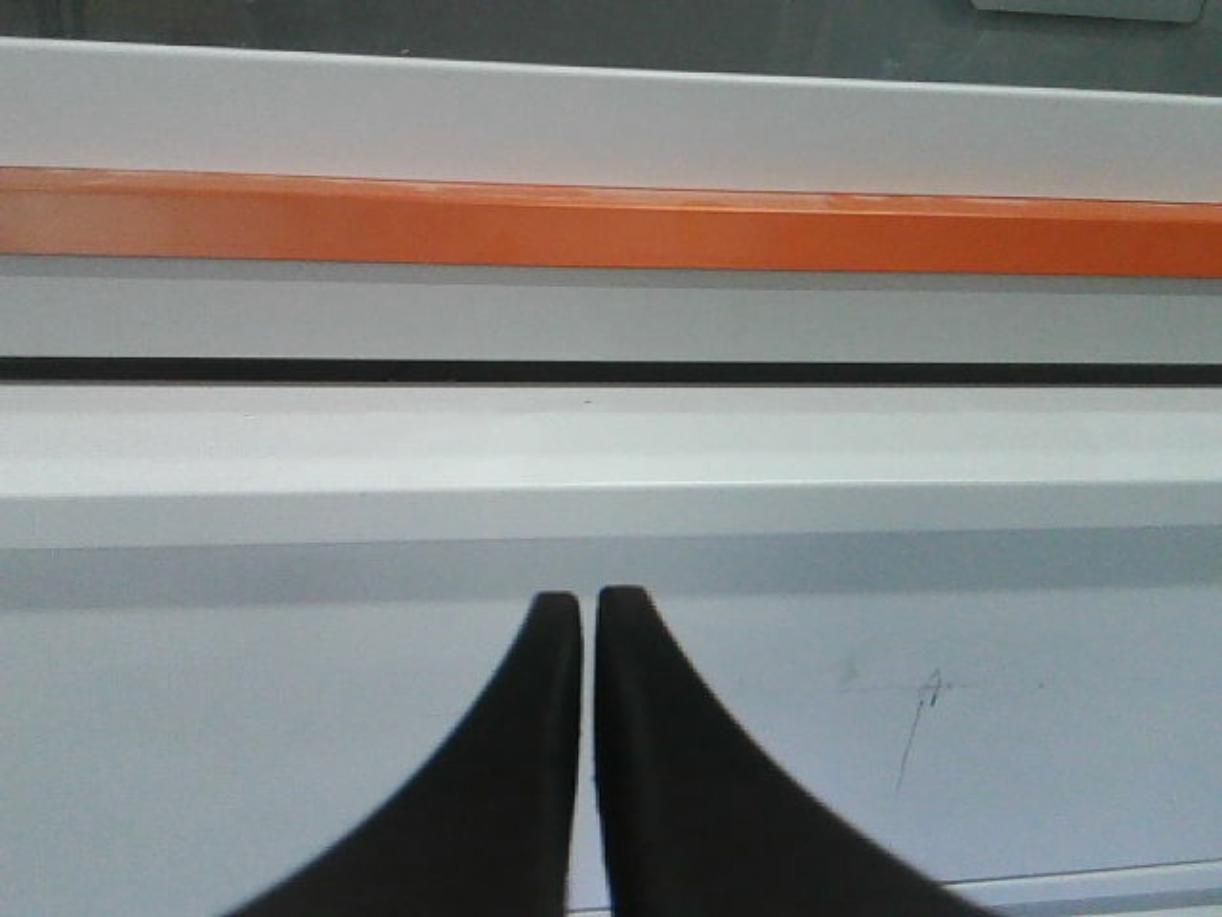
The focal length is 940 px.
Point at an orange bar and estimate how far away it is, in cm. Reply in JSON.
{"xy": [611, 218], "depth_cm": 30.1}
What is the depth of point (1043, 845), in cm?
41.3
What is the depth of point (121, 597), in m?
0.303
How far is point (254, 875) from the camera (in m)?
0.371
